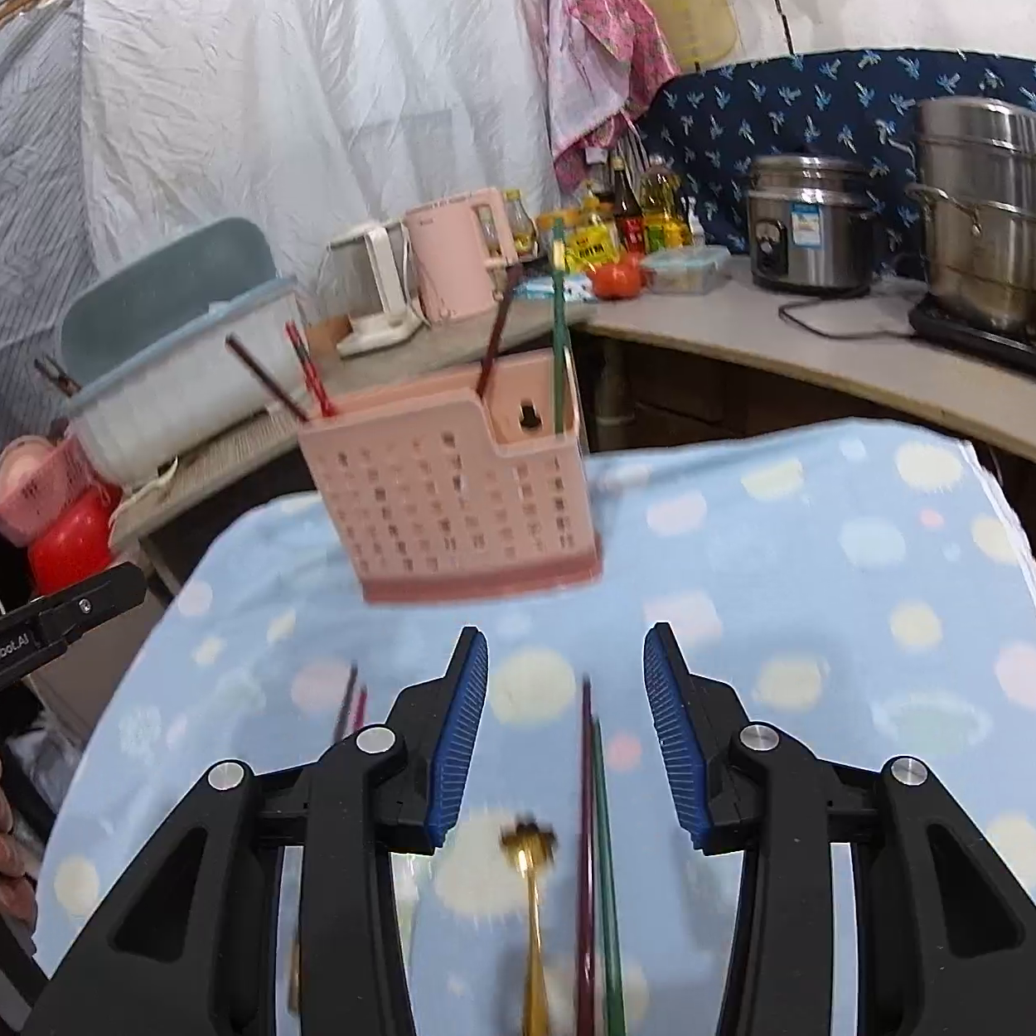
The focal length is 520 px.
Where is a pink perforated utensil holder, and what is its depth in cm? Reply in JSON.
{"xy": [444, 491], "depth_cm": 31.7}
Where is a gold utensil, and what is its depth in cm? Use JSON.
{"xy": [527, 843], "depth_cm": 20.9}
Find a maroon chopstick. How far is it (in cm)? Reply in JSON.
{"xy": [587, 709], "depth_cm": 27.1}
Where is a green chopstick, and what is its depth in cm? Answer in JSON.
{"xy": [605, 877], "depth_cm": 19.4}
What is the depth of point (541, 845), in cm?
20.9
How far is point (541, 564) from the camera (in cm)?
34.8
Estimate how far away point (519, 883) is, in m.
0.199
